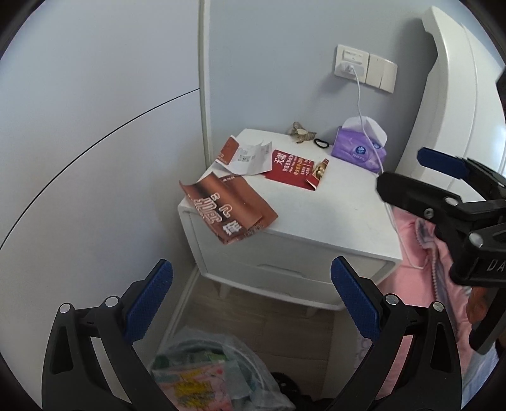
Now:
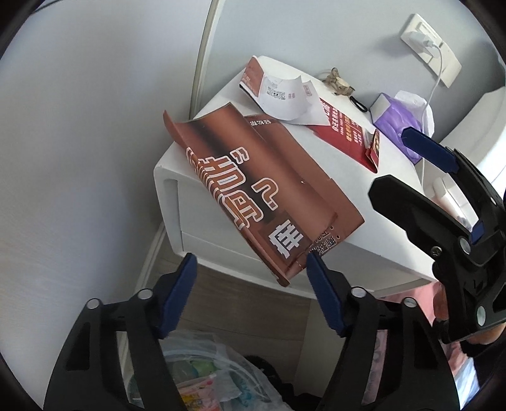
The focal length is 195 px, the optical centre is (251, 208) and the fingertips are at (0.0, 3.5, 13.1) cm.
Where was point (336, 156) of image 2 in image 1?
[278, 187]
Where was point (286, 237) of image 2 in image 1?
[232, 227]
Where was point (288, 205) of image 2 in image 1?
[236, 214]
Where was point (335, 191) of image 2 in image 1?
[263, 205]
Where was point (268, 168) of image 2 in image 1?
[228, 200]
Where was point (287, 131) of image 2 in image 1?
[244, 180]
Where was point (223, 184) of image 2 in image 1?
[205, 209]
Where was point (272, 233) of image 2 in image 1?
[224, 226]
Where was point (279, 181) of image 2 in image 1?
[233, 205]
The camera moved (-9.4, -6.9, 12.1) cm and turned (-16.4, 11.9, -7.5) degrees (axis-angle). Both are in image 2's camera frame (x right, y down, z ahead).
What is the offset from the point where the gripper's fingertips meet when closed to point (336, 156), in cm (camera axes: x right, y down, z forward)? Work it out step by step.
Match in image 1: (278, 187)
Lens distortion: too large to triangulate
Estimated depth ≈ 17.2 cm
Right of the camera ≈ 8.3 cm
Down from the camera ≈ -5.0 cm
From the fingertips = (right, down, depth) − fingertips = (8.3, -5.0, 17.2) − (0.0, 3.5, 13.1) = (8.3, -8.5, 4.1) cm
Between the fingers? no
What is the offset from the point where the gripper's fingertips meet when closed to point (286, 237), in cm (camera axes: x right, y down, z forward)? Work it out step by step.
Match in image 1: (232, 227)
Lens distortion: small
With the camera's turn undone = (232, 227) rotated by (16.4, -11.9, 7.5) degrees = (190, 165)
Disparity in x = 190 − 286 = -96 px
Pixels from centre = 190 − 251 = -61 px
Depth = (focal length × move right − pixels from centre × move ahead) ÷ disparity = (195 × (-9.4) − (-61) × 12.1) ÷ (-96) = (-1833 − (-738.1)) ÷ (-96) = -1094.9 ÷ (-96) = 11.4 cm
Right of the camera = (x − centre x) × depth ÷ focal length = (286 − 251) × 11.4 ÷ 195 = 2.0 cm
Down from the camera = (y − centre y) × depth ÷ focal length = (237 − 208) × 11.4 ÷ 195 = 1.7 cm
From the fingertips = (right, down, depth) − fingertips = (2.0, 1.7, 11.4) − (0.0, 3.5, 13.1) = (2.0, -1.8, -1.7) cm
Between the fingers? no
